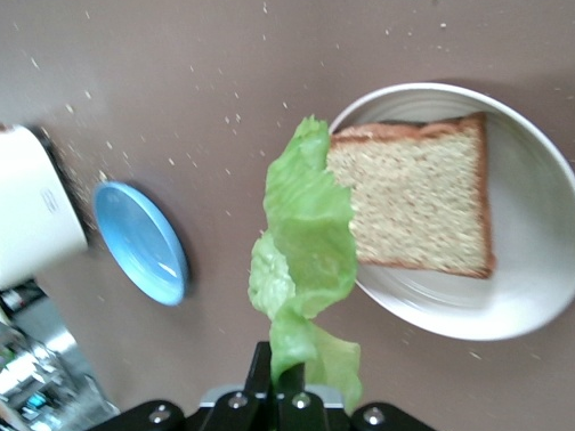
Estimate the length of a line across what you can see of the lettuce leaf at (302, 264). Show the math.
Real size ≈ 3.9 cm
Opposite edges: (251, 266), (356, 262)
Size in pixels = √((356 − 251)² + (266 − 262)²) = 105 px
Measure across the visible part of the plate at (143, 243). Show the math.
Real size ≈ 19.2 cm
Opposite edges: (103, 183), (181, 299)
Size in pixels = √((181 − 103)² + (299 − 183)²) = 140 px
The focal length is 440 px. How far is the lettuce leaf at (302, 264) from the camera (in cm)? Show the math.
Distance from the camera = focal length × real size ÷ size in pixels = 440 × 3.9 ÷ 105 = 16.3 cm
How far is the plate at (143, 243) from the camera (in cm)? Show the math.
Distance from the camera = focal length × real size ÷ size in pixels = 440 × 19.2 ÷ 140 = 60.3 cm
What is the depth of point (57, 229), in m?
0.728
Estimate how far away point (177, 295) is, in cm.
61.6
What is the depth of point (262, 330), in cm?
57.3
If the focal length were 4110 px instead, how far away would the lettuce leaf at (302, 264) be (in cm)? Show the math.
Distance from the camera = focal length × real size ÷ size in pixels = 4110 × 3.9 ÷ 105 = 152.7 cm
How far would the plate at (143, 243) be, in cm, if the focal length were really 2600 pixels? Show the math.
Distance from the camera = focal length × real size ÷ size in pixels = 2600 × 19.2 ÷ 140 = 356.6 cm
